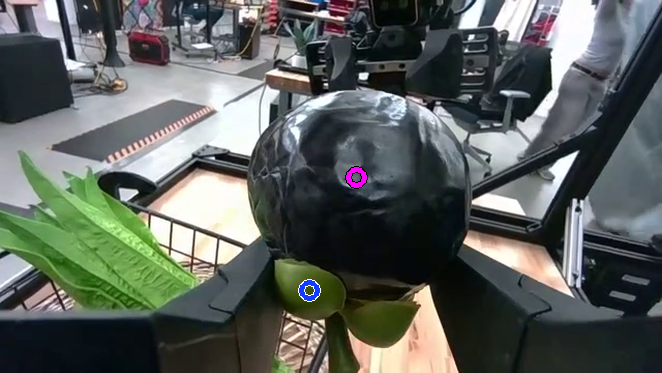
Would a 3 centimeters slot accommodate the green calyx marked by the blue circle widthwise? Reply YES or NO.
YES
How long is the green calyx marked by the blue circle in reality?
The overall length of the green calyx marked by the blue circle works out to 1.9 centimeters.
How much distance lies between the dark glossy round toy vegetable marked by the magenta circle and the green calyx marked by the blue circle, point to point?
As the crow flies, the dark glossy round toy vegetable marked by the magenta circle to the green calyx marked by the blue circle is 3.0 centimeters.
